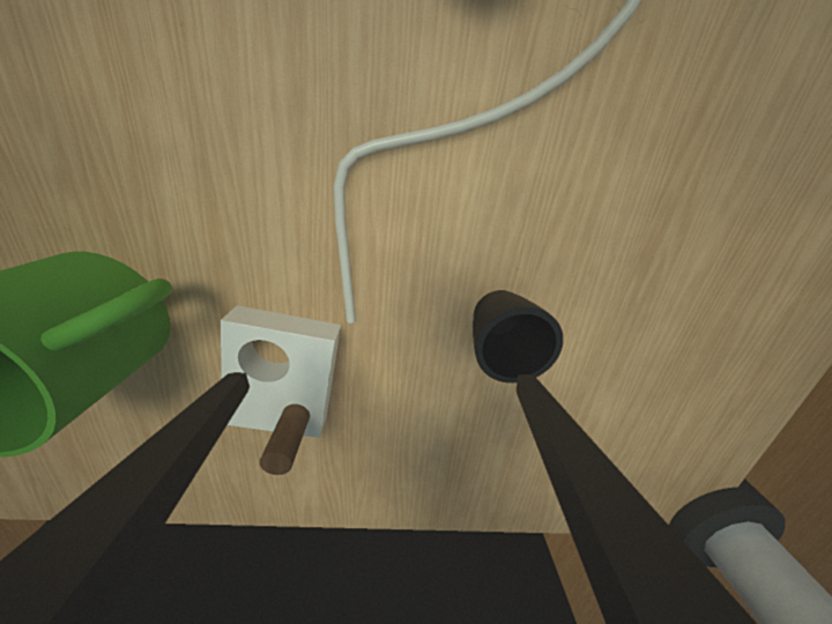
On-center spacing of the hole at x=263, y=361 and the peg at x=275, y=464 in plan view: 1.7 in
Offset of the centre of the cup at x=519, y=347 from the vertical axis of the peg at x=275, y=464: 5.7 in
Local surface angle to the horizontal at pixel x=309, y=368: 0 degrees
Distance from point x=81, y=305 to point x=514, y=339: 9.0 in
